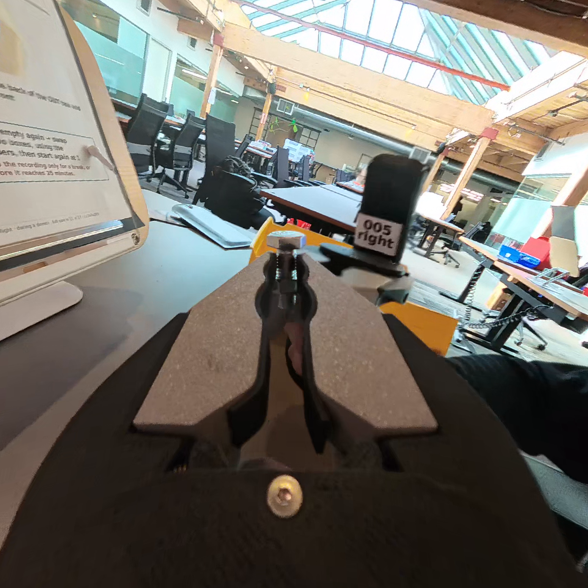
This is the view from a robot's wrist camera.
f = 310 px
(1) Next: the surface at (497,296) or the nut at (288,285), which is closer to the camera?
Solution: the nut at (288,285)
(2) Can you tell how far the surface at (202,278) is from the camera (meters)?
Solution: 0.478 m
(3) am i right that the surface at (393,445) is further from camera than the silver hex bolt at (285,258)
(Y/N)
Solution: N
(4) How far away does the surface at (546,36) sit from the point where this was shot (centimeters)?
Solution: 313.3 cm
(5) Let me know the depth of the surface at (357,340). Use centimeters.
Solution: 8.6 cm
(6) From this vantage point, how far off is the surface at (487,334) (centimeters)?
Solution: 302.6 cm
